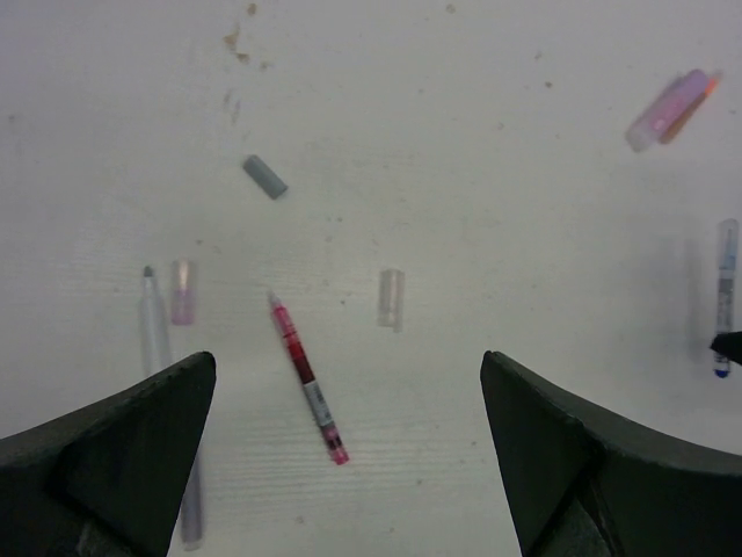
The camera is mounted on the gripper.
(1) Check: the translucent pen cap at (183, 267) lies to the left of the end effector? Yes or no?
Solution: Yes
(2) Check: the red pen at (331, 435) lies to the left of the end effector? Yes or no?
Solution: Yes
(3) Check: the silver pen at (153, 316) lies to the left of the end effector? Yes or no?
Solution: Yes
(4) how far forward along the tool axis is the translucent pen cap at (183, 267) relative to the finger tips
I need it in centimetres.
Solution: 11 cm
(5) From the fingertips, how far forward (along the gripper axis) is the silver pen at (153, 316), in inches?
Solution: 3 in
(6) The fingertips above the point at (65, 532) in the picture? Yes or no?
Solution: Yes
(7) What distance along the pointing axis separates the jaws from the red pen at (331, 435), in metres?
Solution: 0.04 m
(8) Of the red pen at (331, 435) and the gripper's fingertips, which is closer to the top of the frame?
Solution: The gripper's fingertips
